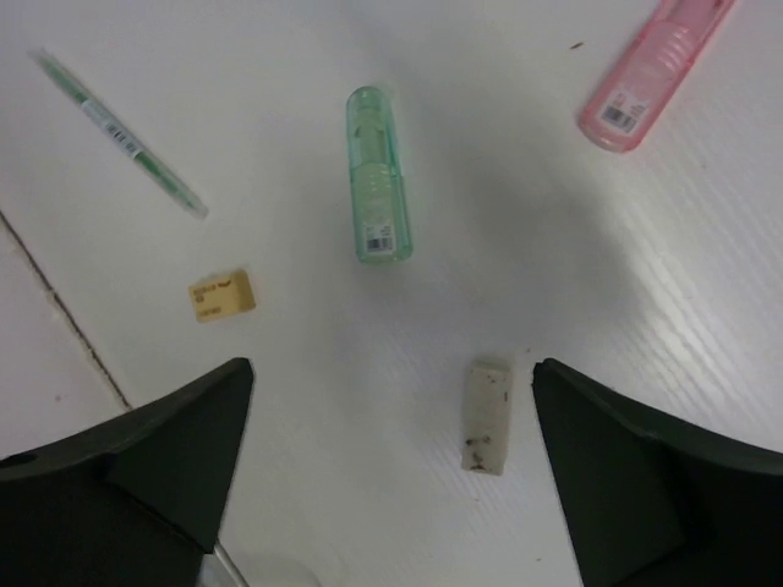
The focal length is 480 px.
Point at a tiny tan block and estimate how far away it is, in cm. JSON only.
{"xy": [224, 296], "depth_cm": 26.6}
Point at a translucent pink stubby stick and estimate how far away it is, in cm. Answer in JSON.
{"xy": [631, 98], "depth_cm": 19.2}
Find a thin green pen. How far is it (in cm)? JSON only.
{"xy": [58, 73], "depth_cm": 29.0}
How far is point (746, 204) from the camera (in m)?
0.195
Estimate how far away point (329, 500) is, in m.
0.277
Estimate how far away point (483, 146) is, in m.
0.223
